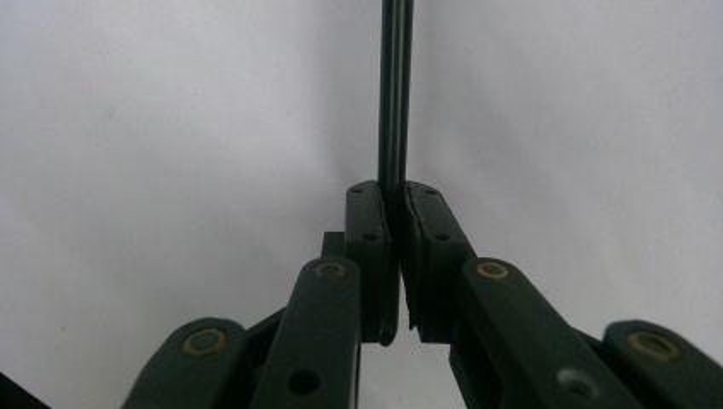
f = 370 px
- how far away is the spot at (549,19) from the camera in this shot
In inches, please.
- Its depth is about 4.8 inches.
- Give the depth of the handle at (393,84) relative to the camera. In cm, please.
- It's roughly 8.4 centimetres from the lens.
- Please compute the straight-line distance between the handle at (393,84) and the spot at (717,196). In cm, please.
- 14.7 centimetres or so.
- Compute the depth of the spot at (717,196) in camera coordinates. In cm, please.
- Approximately 14.4 centimetres.
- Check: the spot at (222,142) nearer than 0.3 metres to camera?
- yes
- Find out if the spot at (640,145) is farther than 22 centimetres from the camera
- no
